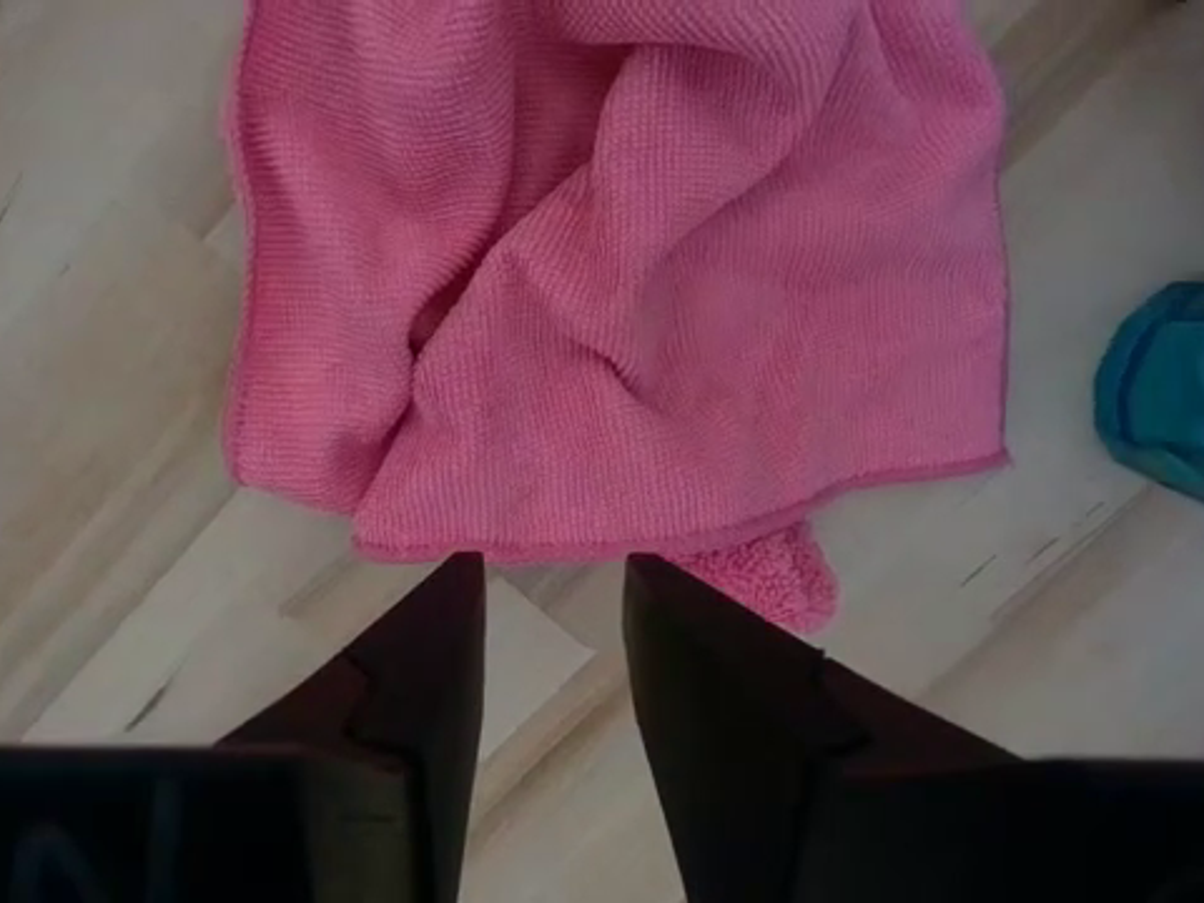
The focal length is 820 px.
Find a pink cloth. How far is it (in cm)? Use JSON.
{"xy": [625, 297], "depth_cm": 18.4}
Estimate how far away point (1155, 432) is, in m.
0.222
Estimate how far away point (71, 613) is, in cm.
23.3
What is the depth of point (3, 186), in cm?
20.0
